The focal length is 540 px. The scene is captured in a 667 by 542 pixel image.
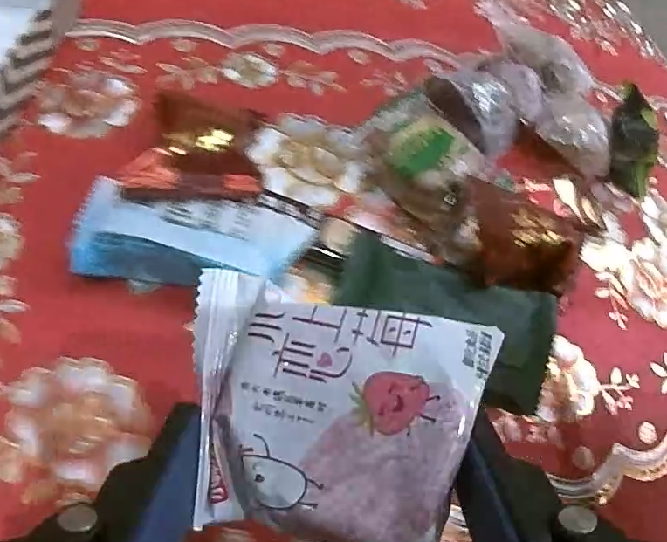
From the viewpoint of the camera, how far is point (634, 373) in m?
0.25

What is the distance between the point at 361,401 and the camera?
11.5 centimetres

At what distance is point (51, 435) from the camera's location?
161 millimetres

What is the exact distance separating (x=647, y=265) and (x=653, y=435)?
10.9 centimetres

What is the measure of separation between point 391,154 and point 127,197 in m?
0.12

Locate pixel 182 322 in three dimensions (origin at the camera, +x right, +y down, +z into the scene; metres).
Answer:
(-0.057, 0.019, 0.196)

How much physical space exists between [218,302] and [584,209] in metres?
0.25

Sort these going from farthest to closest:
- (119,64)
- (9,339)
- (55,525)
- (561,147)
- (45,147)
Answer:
(561,147) > (119,64) > (45,147) > (9,339) > (55,525)

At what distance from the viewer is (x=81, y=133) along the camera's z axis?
0.22 m

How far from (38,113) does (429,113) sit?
194mm

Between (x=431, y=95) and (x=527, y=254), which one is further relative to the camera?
(x=431, y=95)

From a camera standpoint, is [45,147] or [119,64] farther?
[119,64]

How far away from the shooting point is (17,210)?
0.20m

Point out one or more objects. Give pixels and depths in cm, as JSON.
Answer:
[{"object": "white strawberry packet", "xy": [360, 426], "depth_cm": 11.3}]

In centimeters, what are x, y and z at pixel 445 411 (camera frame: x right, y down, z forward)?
(2.4, 3.0, 11.1)

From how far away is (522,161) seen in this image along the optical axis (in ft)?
0.98

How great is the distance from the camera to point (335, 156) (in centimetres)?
25.8

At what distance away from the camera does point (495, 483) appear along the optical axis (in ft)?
0.30
